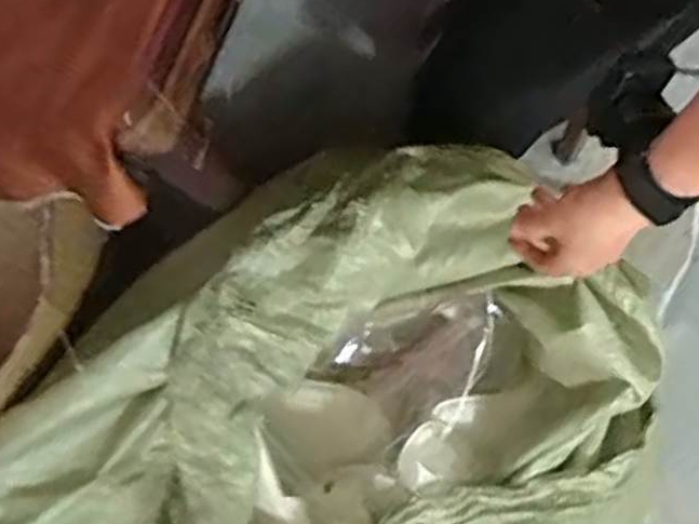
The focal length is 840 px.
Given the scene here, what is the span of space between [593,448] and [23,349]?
1.832ft

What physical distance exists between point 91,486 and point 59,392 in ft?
0.336

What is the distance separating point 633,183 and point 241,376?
1.434ft

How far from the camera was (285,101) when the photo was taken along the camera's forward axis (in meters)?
1.306

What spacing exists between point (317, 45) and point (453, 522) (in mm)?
785

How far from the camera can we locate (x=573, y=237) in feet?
1.851

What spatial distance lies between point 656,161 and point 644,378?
34.9 cm

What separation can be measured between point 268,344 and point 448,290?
0.186 meters

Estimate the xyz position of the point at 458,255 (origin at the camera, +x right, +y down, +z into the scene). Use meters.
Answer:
(0.105, -0.009, 0.808)

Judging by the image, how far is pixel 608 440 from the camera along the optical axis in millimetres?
848

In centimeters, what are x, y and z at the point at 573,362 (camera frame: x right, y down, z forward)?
(20.9, 9.1, 79.3)

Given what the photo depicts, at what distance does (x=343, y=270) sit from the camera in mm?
808

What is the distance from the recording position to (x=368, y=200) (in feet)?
2.613

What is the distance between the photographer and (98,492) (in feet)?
2.830

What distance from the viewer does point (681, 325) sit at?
1.244 m

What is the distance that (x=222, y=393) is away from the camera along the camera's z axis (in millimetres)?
803

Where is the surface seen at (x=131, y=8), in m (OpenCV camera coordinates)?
(-0.119, -0.139, 0.445)

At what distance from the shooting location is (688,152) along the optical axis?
0.437 metres
